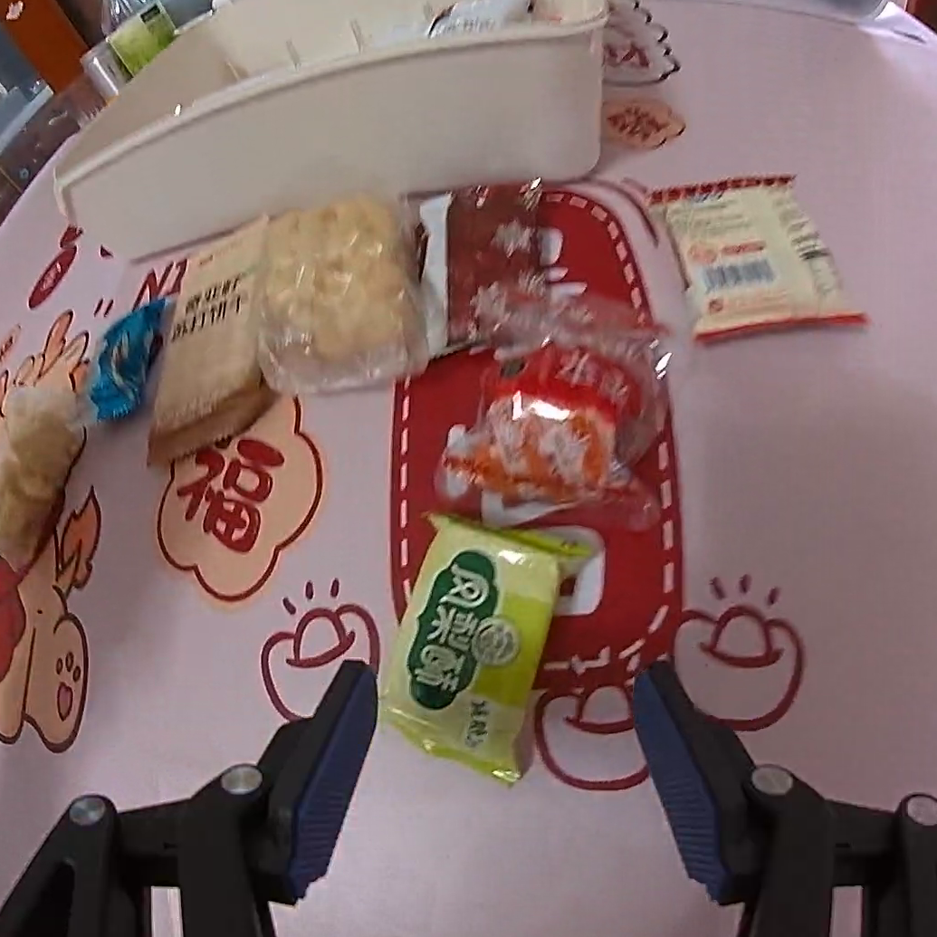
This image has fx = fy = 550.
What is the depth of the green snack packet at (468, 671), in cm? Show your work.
Real size ≈ 6.7 cm
Edge pixels: (444, 757), (508, 531)
Size in the image = √((508 - 444)² + (757 - 531)²) = 235 px
Depth = focal length · real size / size in the image = 550 · 6.7 / 235 = 15.7 cm
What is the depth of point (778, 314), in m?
0.17
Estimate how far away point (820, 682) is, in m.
0.14
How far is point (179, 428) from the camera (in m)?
0.20
